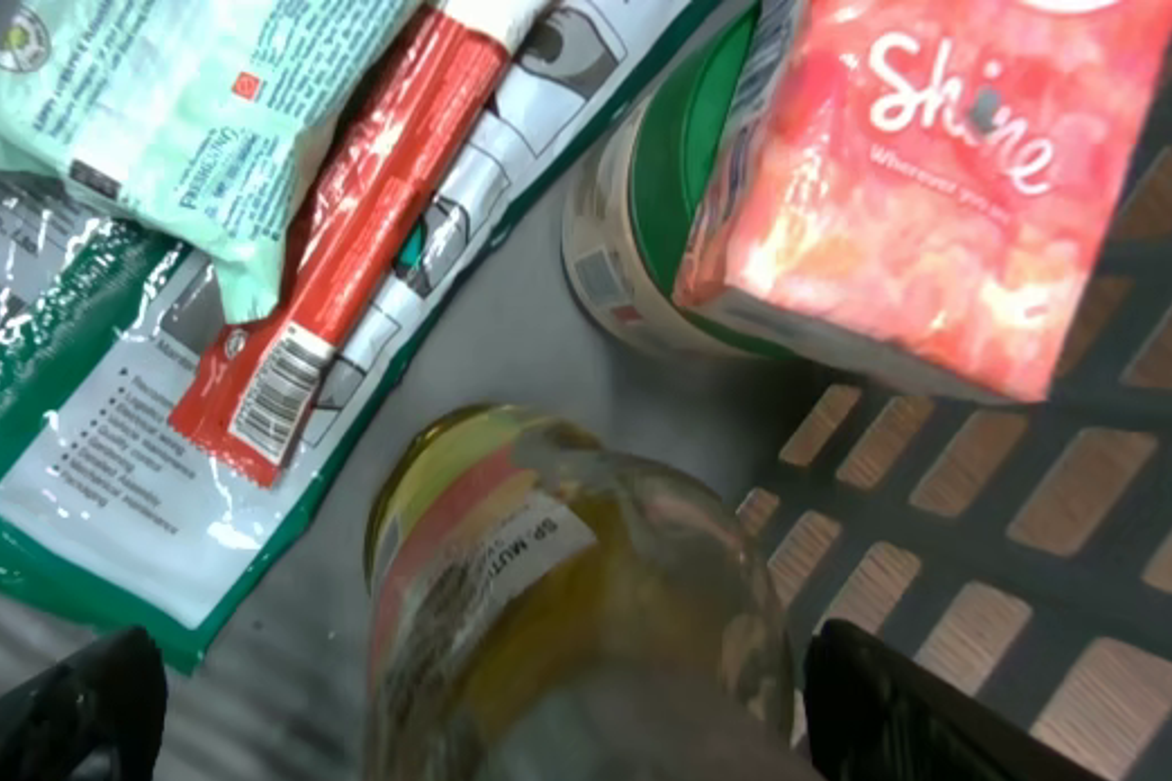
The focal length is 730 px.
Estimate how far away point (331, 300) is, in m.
0.176
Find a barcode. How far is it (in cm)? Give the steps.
Pixel: (275, 404)
Opposite edges: (254, 446), (311, 334)
Size in pixels = sqrt((311 - 254)^2 + (446 - 334)^2) = 126 px
Actual size ≈ 3.1 cm
Distance from the camera = focal length * actual size / size in pixels = 730 * 3.1 / 126 = 18.0 cm
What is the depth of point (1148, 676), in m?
0.104
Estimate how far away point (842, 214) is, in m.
0.099
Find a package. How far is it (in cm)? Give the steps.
Pixel: (896, 250)
Opposite edges: (773, 103), (1110, 217)
Size in pixels = sqrt((1110 - 773)^2 + (217 - 103)^2) = 356 px
Actual size ≈ 5.2 cm
Distance from the camera = focal length * actual size / size in pixels = 730 * 5.2 / 356 = 10.7 cm
